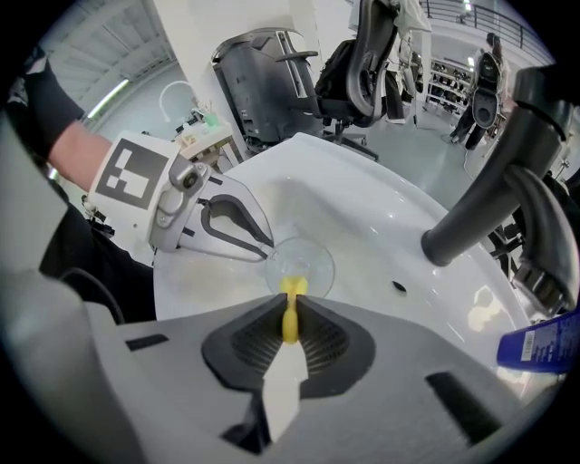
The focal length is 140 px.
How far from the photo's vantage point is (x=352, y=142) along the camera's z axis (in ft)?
2.983

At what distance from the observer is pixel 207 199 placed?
0.444 feet

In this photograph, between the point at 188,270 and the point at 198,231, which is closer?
the point at 198,231

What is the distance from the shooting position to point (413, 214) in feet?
0.467

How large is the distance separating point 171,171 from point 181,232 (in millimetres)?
61

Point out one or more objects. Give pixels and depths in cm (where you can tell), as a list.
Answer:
- brush handle (290, 320): 9.1 cm
- cup (308, 264)

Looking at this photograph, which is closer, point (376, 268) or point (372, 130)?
point (376, 268)

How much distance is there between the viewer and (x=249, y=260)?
16.1cm

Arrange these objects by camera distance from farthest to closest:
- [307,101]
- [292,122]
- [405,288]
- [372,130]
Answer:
[372,130]
[292,122]
[307,101]
[405,288]

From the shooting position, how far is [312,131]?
1.176 meters

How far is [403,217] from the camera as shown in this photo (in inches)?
5.71

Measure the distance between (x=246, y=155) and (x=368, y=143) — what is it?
1.297m

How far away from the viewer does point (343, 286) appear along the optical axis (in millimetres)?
169

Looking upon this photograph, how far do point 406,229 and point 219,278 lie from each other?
277mm

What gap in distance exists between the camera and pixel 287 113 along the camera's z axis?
3.114ft

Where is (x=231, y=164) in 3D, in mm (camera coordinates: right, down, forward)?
(-759, -774, 1513)

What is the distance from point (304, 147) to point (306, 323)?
0.303 metres

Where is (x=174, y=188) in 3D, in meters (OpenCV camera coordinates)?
(-0.113, -0.037, 0.102)
